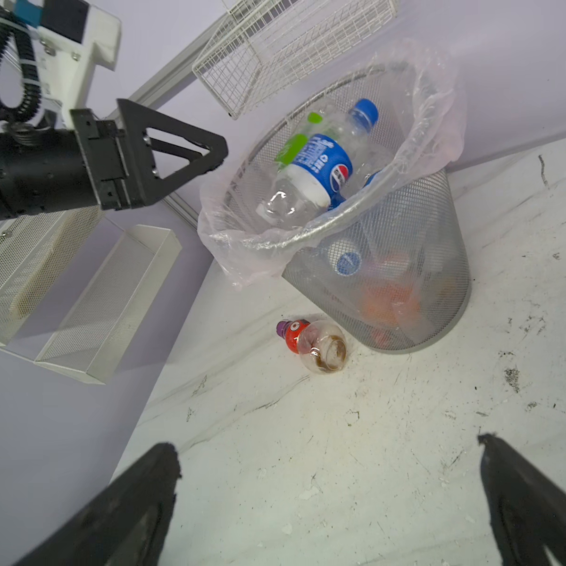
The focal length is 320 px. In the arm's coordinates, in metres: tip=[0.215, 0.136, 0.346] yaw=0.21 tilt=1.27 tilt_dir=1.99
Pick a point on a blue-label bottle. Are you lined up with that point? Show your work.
Blue-label bottle: pixel (318, 164)
Going straight down, the gripper lands at: (509, 541)
Error right in the picture ≈ -0.033 m
Error up in the picture ≈ 0.253 m
Picture right, in the arm's axes = (cos(yaw), sin(yaw)) = (cos(0.21), sin(0.21)) = (0.978, 0.208)
Picture up, in the arm's axes = (-sin(yaw), cos(yaw)) = (-0.208, 0.978)
Move = error right × picture right + error up × picture up = -0.033 × (0.978, 0.208) + 0.253 × (-0.208, 0.978) = (-0.085, 0.241) m
Target = tip + move = (0.215, 0.136) + (-0.085, 0.241) = (0.130, 0.377) m
Distance to move = √((-0.085)² + 0.241²) = 0.256 m
Lined up (within 0.02 m)? 0.256 ≥ 0.02, so no
